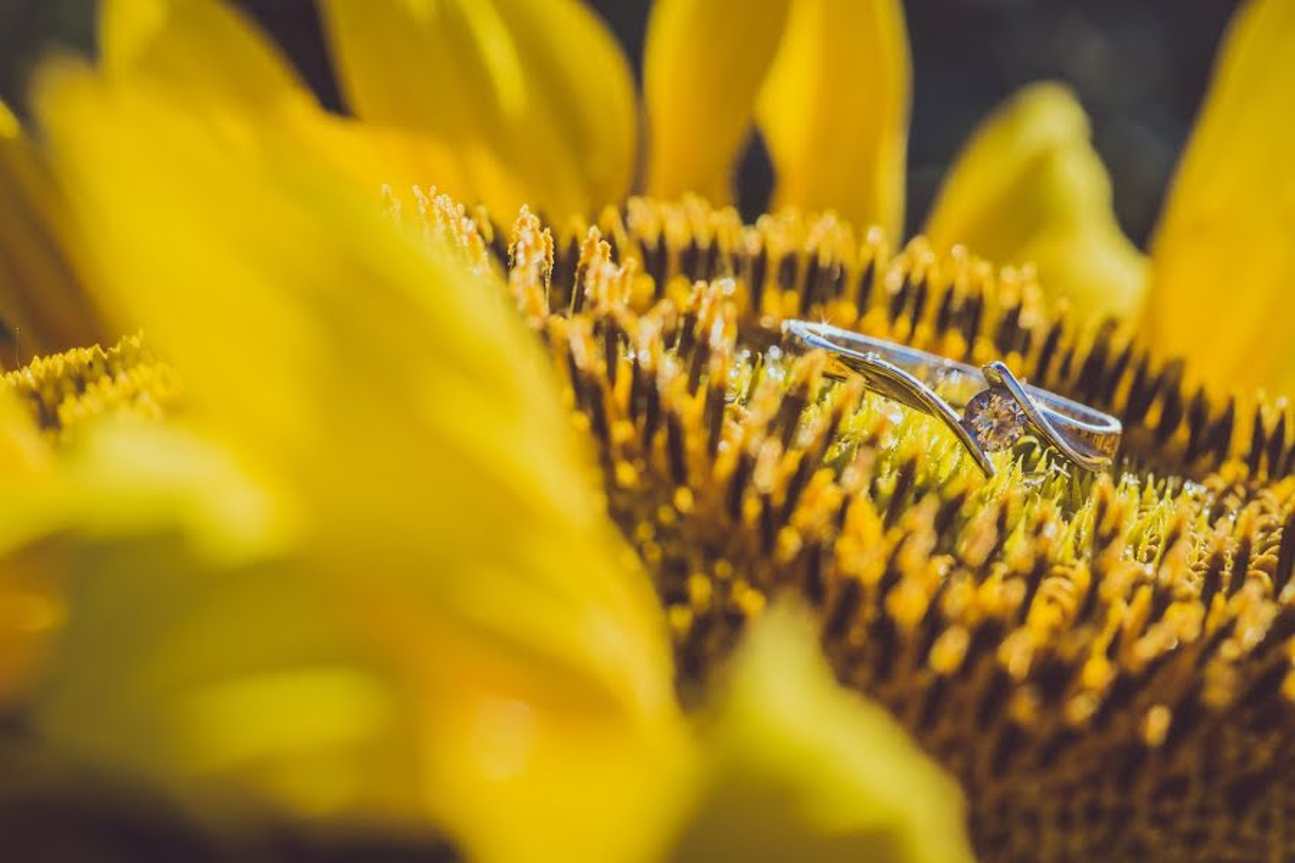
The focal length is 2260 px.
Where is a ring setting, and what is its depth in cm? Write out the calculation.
Position in the image: (967, 391)
Edge pixels: (783, 331), (1117, 449)
Size in the image = sqrt((1117 - 783)^2 + (449 - 331)^2) = 354 px
True size ≈ 2.0 cm
Distance from the camera = focal length * true size / size in the image = 2260 * 2.0 / 354 = 12.8 cm
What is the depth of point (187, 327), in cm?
8.1
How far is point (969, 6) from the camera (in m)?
0.201
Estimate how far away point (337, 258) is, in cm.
8.1
